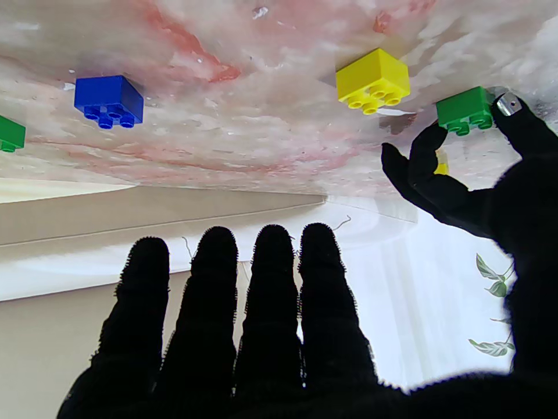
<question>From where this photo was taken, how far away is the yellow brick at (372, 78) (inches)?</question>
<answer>7</answer>
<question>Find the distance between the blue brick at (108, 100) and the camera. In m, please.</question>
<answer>0.19</answer>
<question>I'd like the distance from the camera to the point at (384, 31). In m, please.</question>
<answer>0.17</answer>
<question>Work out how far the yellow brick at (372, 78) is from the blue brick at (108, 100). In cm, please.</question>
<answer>16</answer>
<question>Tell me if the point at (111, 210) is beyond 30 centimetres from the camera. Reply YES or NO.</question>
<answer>YES</answer>
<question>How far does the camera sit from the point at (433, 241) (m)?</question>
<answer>0.78</answer>
